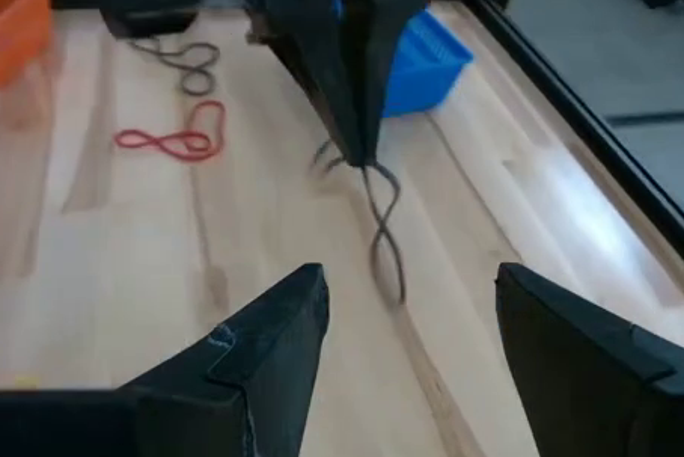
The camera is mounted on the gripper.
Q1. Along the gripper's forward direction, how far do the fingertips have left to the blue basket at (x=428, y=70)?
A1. 32.7 centimetres

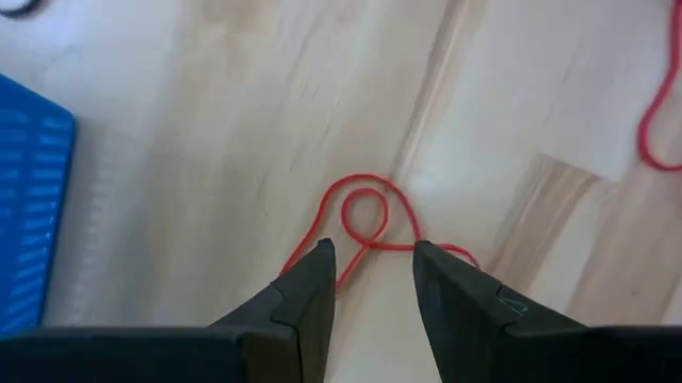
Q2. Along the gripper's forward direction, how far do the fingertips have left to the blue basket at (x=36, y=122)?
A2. 3.6 centimetres

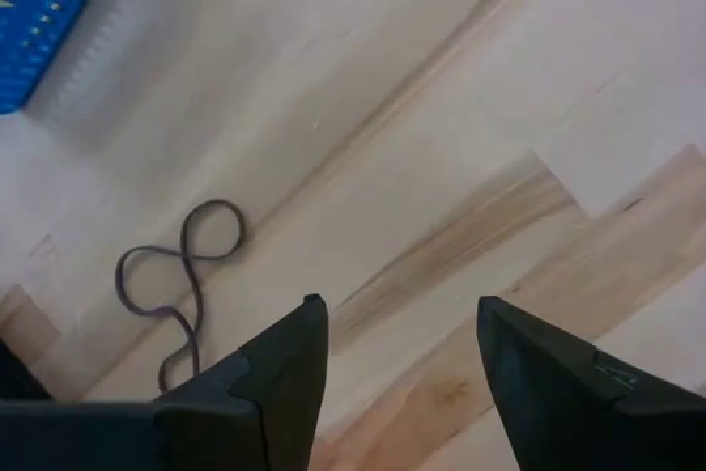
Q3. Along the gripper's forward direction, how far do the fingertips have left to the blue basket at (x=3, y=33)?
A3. 10.0 centimetres

